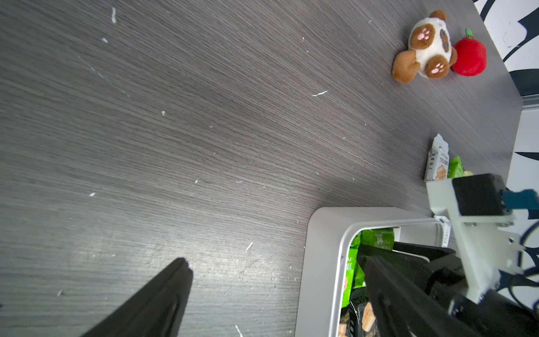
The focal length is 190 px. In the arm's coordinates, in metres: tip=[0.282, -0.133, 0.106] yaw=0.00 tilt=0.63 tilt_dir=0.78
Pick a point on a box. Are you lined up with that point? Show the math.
Box: pixel (321, 263)
Going straight down, the gripper lands at: (226, 217)
Gap right in the picture ≈ 0.089 m
Gap up in the picture ≈ -0.048 m
Picture right, in the arm's axes = (cos(yaw), sin(yaw)) = (cos(0.00), sin(0.00)) = (1.000, 0.000)
Picture up, in the arm's axes = (-sin(yaw), cos(yaw)) = (0.000, 1.000)
Move = gap right * picture right + gap up * picture up = 0.089 * (1.000, 0.000) + (-0.048) * (0.000, 1.000) = (0.089, -0.048) m
Target = tip + move = (0.282, -0.133) + (0.089, -0.048) = (0.371, -0.181) m
Length of the move = sqrt(0.089^2 + (-0.048)^2) = 0.101 m
Lined up (within 0.02 m)? 0.101 >= 0.02, so no
